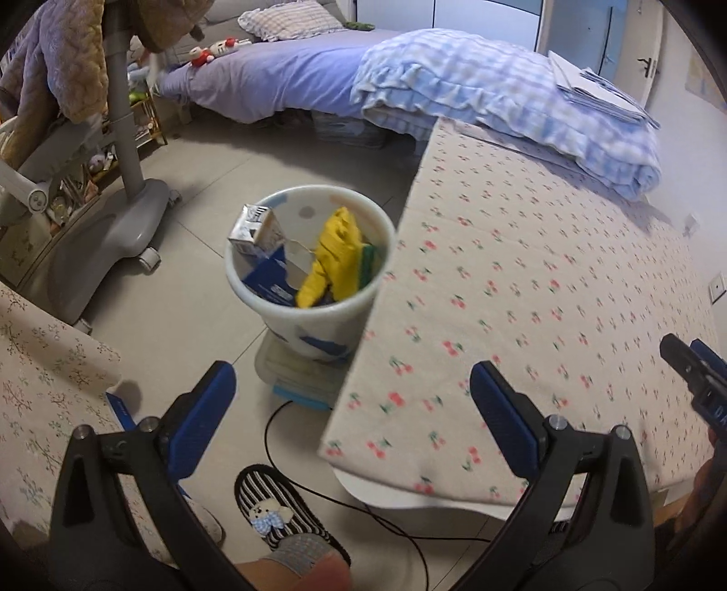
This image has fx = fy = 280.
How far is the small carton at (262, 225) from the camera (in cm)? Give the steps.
Actual span ~ 5.4 cm
Endpoints: (247, 255), (271, 209)
Apparent span = sqrt((271 - 247)**2 + (255 - 209)**2) = 52 px
Distance = focal length * actual span / apparent span = 280 * 5.4 / 52 = 29.1 cm
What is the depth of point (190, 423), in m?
0.066
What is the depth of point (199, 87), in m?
0.859
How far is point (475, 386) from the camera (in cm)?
9.9
